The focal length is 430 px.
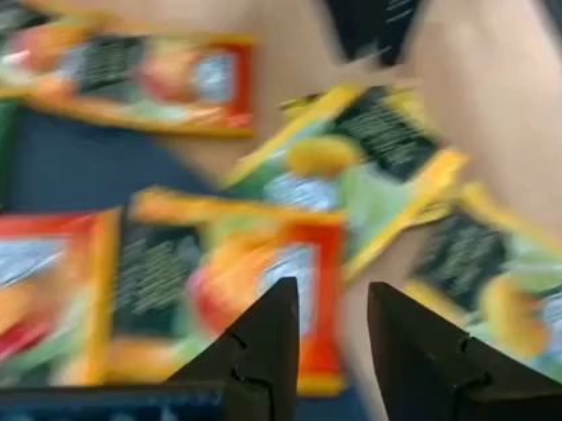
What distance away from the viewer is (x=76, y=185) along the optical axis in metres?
0.166

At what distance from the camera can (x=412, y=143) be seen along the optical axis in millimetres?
193

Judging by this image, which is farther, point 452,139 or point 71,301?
point 452,139

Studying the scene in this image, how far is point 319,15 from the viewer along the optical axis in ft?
0.788

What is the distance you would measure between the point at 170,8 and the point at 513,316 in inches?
8.54

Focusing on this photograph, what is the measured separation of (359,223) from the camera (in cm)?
16.9

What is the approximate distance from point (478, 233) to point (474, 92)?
0.290 feet

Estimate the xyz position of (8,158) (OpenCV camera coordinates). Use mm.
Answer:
(-104, -20, 169)

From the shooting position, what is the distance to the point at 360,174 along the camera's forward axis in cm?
18.2

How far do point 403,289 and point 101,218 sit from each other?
0.113 m

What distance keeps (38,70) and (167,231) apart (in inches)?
3.92

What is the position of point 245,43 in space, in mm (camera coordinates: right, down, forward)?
(-17, -83, 218)

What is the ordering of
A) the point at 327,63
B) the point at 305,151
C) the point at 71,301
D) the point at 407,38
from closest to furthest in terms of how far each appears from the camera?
1. the point at 71,301
2. the point at 407,38
3. the point at 305,151
4. the point at 327,63

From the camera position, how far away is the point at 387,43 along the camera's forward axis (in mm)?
161

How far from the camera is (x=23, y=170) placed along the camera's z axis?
0.549 ft

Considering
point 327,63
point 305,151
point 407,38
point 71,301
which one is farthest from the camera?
point 327,63

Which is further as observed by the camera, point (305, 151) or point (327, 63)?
point (327, 63)

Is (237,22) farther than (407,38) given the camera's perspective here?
Yes

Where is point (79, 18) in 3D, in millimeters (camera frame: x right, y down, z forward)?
(-97, -93, 215)

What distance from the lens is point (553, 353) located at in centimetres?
15.0

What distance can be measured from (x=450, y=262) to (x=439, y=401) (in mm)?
109

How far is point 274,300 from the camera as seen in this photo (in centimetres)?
9.2

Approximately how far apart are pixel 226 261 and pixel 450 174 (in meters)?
0.104
